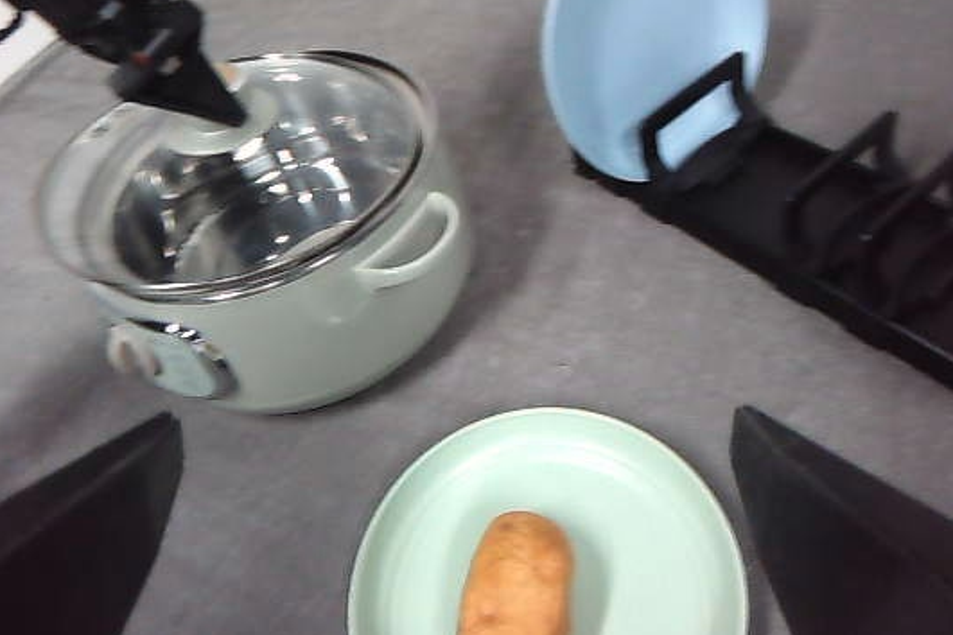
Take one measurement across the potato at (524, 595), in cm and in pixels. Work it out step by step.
Real span ≈ 5.0 cm
Edges: (463, 590), (569, 599)
Span in the image = sqrt((569 - 463)^2 + (599 - 590)^2) = 106 px
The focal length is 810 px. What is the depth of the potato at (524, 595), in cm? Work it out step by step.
Depth = focal length * real span / span in the image = 810 * 5.0 / 106 = 38.2 cm
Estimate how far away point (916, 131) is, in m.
0.600
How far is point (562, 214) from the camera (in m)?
0.621
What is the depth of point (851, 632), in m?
0.093
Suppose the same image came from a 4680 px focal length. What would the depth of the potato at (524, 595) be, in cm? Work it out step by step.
Depth = focal length * real span / span in the image = 4680 * 5.0 / 106 = 220.8 cm
